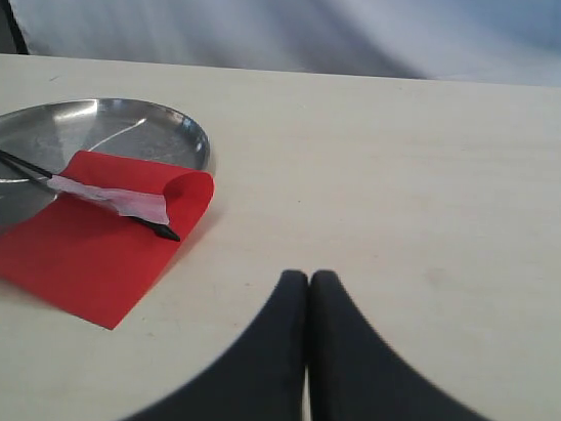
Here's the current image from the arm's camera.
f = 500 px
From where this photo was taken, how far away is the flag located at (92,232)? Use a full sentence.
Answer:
The flag located at (92,232) lies at roughly 38.3 centimeters from the camera.
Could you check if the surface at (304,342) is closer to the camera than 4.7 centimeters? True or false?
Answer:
False.
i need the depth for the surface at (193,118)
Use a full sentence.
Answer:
The surface at (193,118) lies at roughly 54.0 centimeters from the camera.
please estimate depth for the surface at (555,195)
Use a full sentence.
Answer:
The surface at (555,195) appears at a camera distance of 42.3 centimeters.
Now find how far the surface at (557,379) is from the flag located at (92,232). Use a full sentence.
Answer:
The 3D distance between the flag located at (92,232) and the surface at (557,379) comes to 32.3 centimeters.
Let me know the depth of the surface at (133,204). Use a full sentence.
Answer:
The distance between the lens and the surface at (133,204) is 37.0 centimeters.
